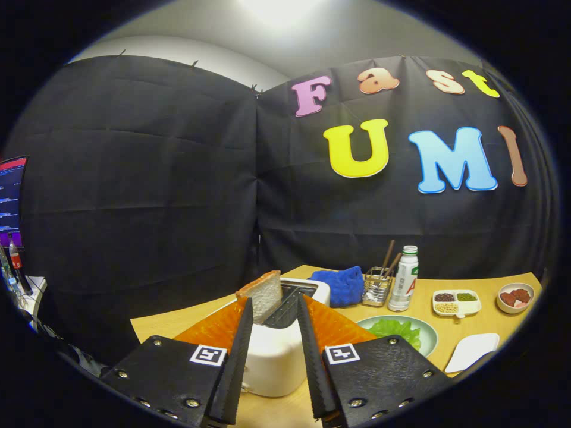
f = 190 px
(1) Say how far the surface at (161,340) is from the toaster at (278,351).
Solution: roughly 0.119 meters
(2) between the toaster at (278,351) and the surface at (369,249) which is further from camera
Solution: the surface at (369,249)
(3) Can you estimate how far the surface at (369,249) is from the surface at (210,185)?
Solution: roughly 0.857 meters
